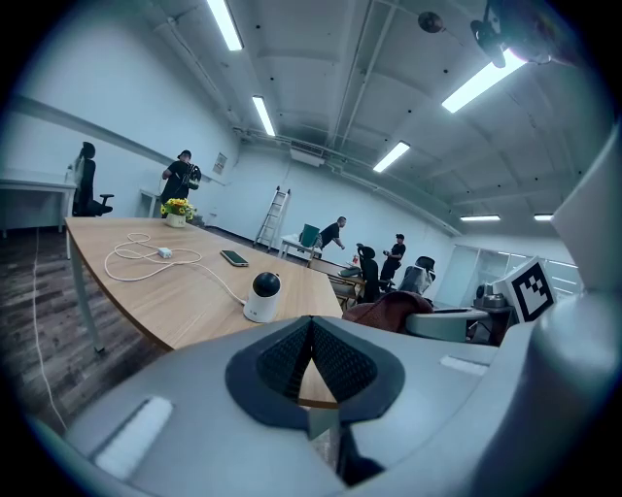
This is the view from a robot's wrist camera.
Measured from the camera, the spot at pixel (282, 307) is forty-one centimetres away.
Of the spot at pixel (203, 139) and the spot at pixel (426, 247), the shallower in depth is the spot at pixel (203, 139).
The distance separating the spot at pixel (282, 307) and the spot at pixel (327, 198) is roughly four hundred seventeen centimetres.
The camera's distance to the spot at pixel (327, 198) comes out to four hundred twenty-two centimetres.
Measured point to point, the spot at pixel (436, 245) and the spot at pixel (426, 247) are fifty-four centimetres apart.
